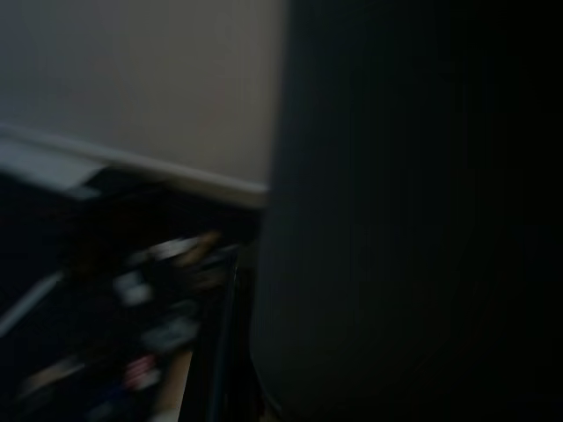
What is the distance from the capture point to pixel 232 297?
8.1 cm

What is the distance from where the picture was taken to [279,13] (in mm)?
725

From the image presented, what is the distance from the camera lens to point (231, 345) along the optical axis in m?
0.070
